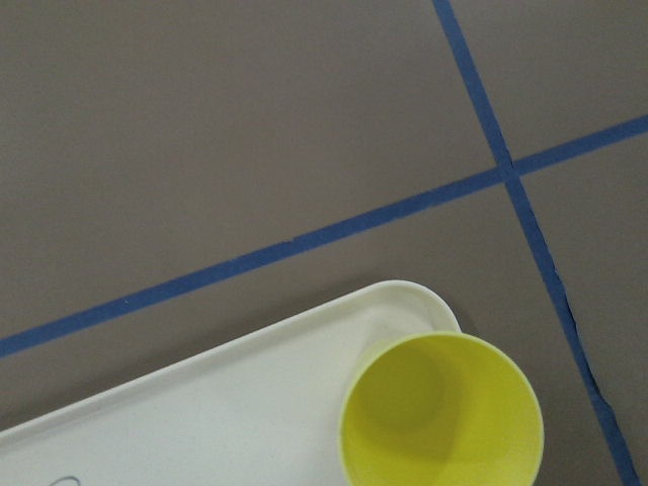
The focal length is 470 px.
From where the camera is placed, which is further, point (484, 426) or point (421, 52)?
point (421, 52)

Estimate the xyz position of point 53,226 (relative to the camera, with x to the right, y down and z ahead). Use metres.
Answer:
(-0.159, -0.011, 0.276)

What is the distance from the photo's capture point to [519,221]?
0.280 metres

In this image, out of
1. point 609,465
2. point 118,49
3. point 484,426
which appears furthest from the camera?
point 118,49

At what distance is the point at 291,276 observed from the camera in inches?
10.80

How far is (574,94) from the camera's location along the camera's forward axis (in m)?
0.290

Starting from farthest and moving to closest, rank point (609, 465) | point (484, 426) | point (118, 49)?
1. point (118, 49)
2. point (609, 465)
3. point (484, 426)

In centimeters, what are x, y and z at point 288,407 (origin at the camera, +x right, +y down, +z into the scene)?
(-2.0, 9.0, 26.3)

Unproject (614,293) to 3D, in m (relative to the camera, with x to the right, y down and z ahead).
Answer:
(0.170, 0.028, 0.276)

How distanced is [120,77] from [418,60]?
184mm

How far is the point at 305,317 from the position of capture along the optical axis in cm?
27.0

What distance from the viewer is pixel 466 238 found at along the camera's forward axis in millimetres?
279

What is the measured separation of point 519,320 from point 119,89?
0.276 meters

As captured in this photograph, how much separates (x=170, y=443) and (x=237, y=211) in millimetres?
136

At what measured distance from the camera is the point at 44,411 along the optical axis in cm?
26.4

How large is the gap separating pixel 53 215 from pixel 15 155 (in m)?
0.044

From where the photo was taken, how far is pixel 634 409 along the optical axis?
0.268 meters

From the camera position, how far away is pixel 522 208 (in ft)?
0.923

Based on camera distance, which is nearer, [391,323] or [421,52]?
[391,323]

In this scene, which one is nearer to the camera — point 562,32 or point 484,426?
point 484,426

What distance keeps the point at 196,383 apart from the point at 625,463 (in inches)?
9.70

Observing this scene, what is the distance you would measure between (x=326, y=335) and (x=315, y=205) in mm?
77

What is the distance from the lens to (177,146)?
28.3 cm
